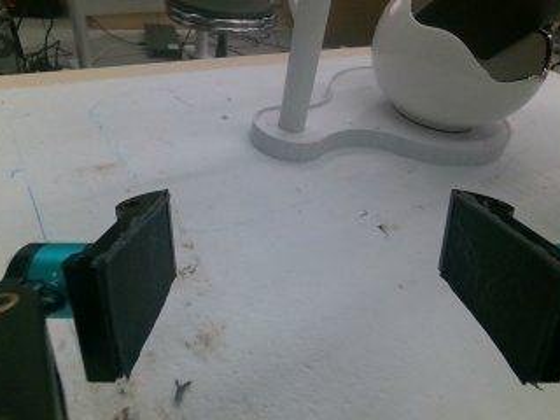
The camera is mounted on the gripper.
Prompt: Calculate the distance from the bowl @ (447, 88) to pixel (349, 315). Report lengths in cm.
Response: Approx. 19.0 cm.

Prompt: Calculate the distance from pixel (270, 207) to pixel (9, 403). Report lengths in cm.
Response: Approx. 19.1 cm.

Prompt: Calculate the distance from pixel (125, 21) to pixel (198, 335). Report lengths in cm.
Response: Approx. 242.7 cm.

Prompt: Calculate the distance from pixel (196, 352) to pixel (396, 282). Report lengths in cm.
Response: Approx. 10.8 cm.

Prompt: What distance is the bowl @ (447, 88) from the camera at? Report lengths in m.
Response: Approx. 0.276 m.

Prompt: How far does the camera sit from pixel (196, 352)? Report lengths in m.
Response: Approx. 0.155 m.

